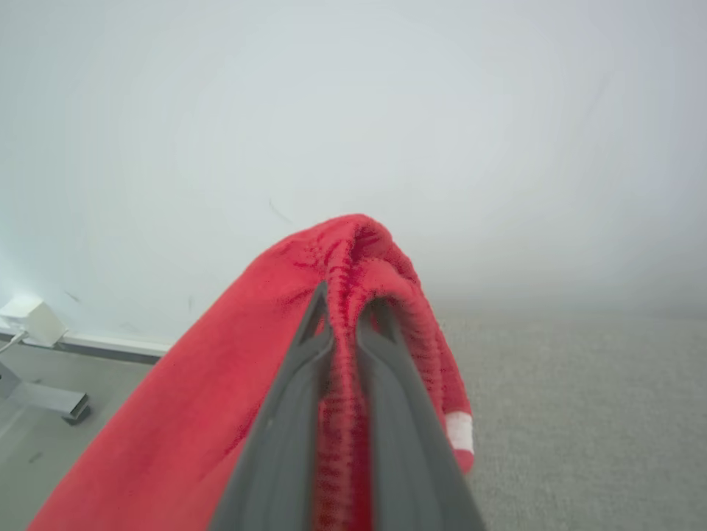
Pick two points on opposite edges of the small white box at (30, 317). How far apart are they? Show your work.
True size ≈ 12.4 cm
Opposite edges: (12, 299), (55, 342)
Size in the image = √((55 − 12)² + (342 − 299)²) = 61 px
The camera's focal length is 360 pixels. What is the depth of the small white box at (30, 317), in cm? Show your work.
Distance from the camera = focal length × true size ÷ size in the image = 360 × 12.4 ÷ 61 = 73.2 cm
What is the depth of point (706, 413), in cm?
19.6
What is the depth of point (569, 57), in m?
0.28
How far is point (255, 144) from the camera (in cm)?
38.5
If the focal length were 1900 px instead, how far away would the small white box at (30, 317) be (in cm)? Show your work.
Distance from the camera = focal length × true size ÷ size in the image = 1900 × 12.4 ÷ 61 = 386.2 cm
